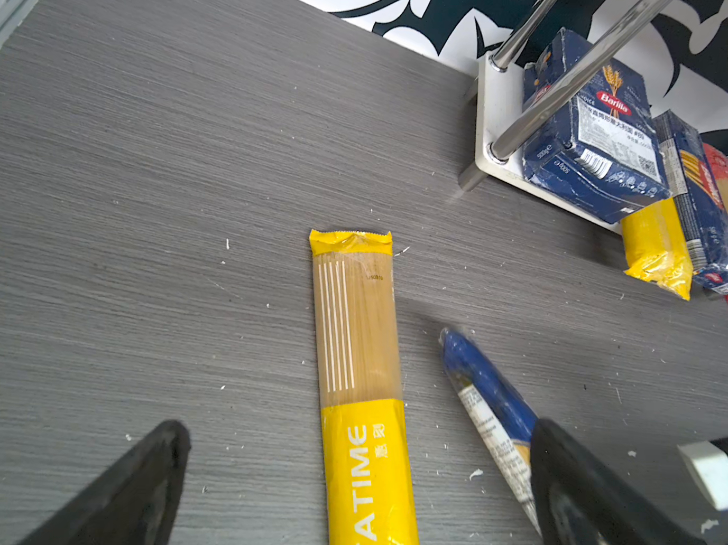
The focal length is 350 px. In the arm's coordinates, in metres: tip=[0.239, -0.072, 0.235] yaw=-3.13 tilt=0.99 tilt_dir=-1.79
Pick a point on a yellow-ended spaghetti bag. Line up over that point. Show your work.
Yellow-ended spaghetti bag: at (370, 499)
Where the gripper would land: (257, 440)
Gap right in the picture ≈ 0.081 m
Gap up in the picture ≈ -0.036 m
Picture right, in the arm's axes = (cos(yaw), sin(yaw)) = (cos(-3.13), sin(-3.13)) = (-1.000, -0.012)
Picture up, in the arm's axes = (-sin(yaw), cos(yaw)) = (0.012, -1.000)
Move = gap right · picture right + gap up · picture up = 0.081 · (-1.000, -0.012) + (-0.036) · (0.012, -1.000) = (-0.081, 0.035) m
Target = tip + move = (0.239, -0.072) + (-0.081, 0.035) = (0.158, -0.037) m
Length of the move = √((-0.081)² + 0.035²) = 0.088 m
Already lined up (within 0.02 m)? 0.088 ≥ 0.02, so no
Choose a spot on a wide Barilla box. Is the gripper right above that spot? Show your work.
Wide Barilla box: at (592, 158)
Where the gripper would land: (257, 440)
Gap right in the picture ≈ 0.299 m
Gap up in the picture ≈ 0.243 m
Picture right, in the arm's axes = (cos(yaw), sin(yaw)) = (cos(-3.13), sin(-3.13)) = (-1.000, -0.012)
Picture up, in the arm's axes = (-sin(yaw), cos(yaw)) = (0.012, -1.000)
Move = gap right · picture right + gap up · picture up = 0.299 · (-1.000, -0.012) + 0.243 · (0.012, -1.000) = (-0.296, -0.247) m
Target = tip + move = (0.239, -0.072) + (-0.296, -0.247) = (-0.057, -0.319) m
Length of the move = √((-0.296)² + (-0.247)²) = 0.386 m
Lined up (within 0.02 m)? 0.386 ≥ 0.02, so no
